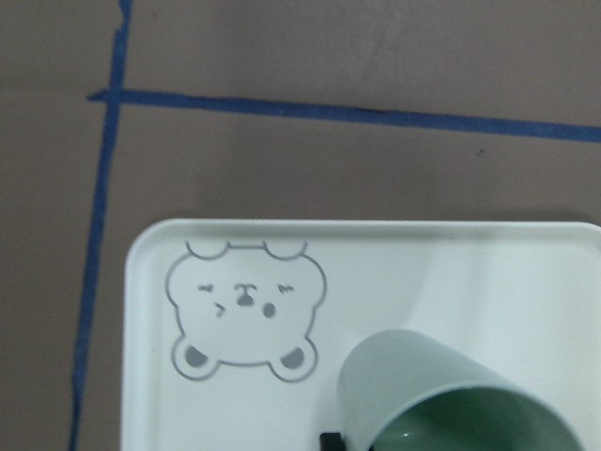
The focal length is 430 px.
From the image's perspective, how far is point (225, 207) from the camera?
0.28m

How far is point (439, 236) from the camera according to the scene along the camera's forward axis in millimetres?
274

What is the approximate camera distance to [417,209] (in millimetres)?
277

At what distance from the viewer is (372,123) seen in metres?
0.28

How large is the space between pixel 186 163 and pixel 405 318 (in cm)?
17.2

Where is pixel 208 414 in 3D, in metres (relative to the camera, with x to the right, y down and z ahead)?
(-0.059, 0.122, 0.277)

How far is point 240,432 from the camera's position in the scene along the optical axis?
276 millimetres

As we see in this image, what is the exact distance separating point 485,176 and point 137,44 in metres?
0.24

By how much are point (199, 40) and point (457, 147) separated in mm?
182

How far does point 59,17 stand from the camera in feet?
0.95

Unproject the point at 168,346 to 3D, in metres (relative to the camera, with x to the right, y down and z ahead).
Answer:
(-0.085, 0.078, 0.278)

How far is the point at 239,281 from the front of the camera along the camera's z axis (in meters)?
0.28

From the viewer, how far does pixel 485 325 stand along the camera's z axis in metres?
0.27

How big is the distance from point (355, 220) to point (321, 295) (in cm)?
5.3

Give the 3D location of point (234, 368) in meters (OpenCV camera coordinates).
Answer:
(-0.043, 0.092, 0.277)

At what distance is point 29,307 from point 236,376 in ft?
0.47

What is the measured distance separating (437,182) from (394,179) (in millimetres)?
27

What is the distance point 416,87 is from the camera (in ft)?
0.92
